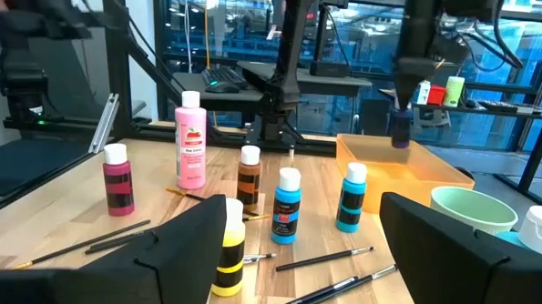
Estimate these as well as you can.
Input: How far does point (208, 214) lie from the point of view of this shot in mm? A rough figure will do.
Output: 86 millimeters
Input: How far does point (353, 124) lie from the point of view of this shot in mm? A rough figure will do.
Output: 3351 millimeters
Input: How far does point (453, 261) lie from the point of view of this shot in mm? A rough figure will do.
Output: 68 millimeters
